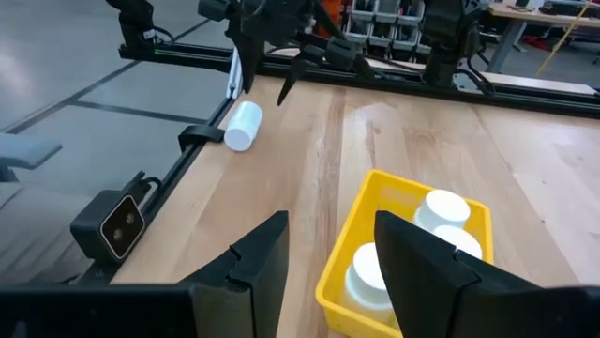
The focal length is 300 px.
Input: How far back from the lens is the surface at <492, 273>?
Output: 61mm
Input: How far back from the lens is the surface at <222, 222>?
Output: 312mm
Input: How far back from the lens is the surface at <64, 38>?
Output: 3015mm
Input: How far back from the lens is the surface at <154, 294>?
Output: 34mm
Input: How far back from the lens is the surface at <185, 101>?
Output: 2202mm
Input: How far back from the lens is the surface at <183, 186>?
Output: 347mm
